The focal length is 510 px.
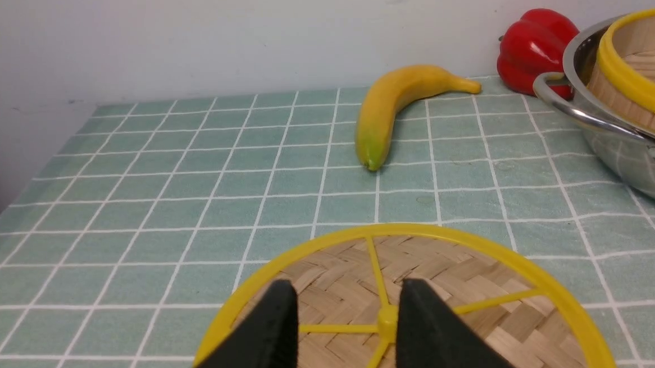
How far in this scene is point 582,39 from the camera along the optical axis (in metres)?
0.410

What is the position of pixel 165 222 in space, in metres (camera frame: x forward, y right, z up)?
(0.383, -0.121, -0.029)

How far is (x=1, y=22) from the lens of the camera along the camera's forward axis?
503 mm

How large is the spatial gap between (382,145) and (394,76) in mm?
94

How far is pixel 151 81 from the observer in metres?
0.541

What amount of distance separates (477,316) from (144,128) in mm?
370

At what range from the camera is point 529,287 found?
0.283 metres

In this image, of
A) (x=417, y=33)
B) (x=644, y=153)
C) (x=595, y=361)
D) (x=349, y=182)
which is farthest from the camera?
(x=417, y=33)

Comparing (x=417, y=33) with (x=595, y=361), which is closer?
(x=595, y=361)

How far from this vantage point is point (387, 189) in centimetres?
38.8

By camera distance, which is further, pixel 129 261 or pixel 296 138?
pixel 296 138

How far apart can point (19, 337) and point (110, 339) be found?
5.8cm

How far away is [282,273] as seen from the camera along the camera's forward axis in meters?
0.316

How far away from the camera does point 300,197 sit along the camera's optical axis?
0.391 m

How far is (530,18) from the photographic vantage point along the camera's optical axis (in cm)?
47.2

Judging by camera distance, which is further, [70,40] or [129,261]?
[70,40]

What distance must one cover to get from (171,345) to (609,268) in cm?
26.4

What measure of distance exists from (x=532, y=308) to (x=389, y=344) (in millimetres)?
80

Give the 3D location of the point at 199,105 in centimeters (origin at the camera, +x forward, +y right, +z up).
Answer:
(53.3, -13.3, 8.2)

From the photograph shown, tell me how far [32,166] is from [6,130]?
52 millimetres

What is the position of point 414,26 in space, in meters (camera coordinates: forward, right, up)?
(0.501, 0.086, 0.156)

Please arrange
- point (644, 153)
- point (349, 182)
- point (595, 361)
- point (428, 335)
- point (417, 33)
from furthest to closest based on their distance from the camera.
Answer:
point (417, 33) → point (349, 182) → point (644, 153) → point (595, 361) → point (428, 335)

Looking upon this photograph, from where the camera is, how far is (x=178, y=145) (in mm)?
471
